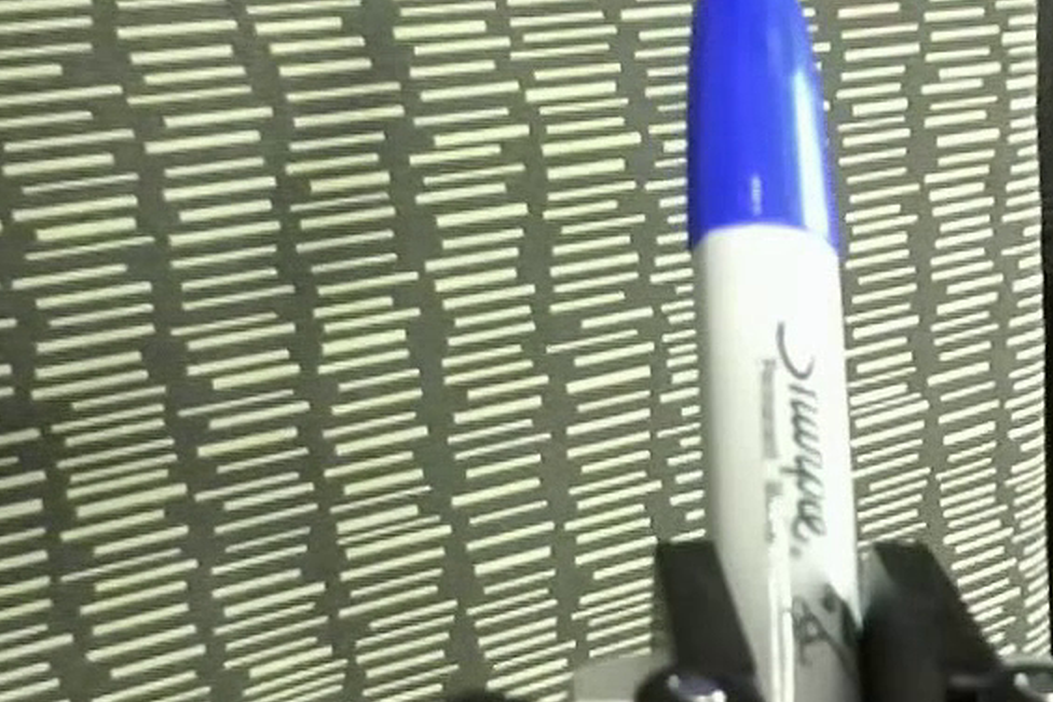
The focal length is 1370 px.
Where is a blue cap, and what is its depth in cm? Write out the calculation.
Location: (765, 105)
Edges: (688, 104), (822, 104)
Size in pixels = 822 − 688 = 134 px
Physical size ≈ 1.9 cm
Depth = focal length × physical size ÷ size in pixels = 1370 × 1.9 ÷ 134 = 19.4 cm
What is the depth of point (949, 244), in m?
0.447
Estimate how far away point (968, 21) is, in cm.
43.3
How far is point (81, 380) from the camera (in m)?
0.328
